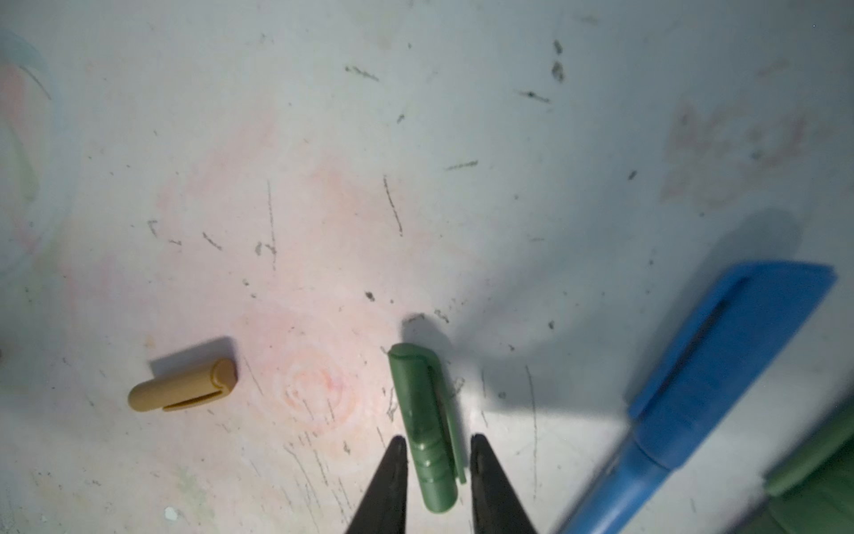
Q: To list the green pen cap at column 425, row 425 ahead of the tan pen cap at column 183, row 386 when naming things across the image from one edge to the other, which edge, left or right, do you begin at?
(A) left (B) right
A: (B)
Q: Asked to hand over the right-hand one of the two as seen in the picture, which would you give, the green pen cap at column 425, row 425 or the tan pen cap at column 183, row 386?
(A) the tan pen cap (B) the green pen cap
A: (B)
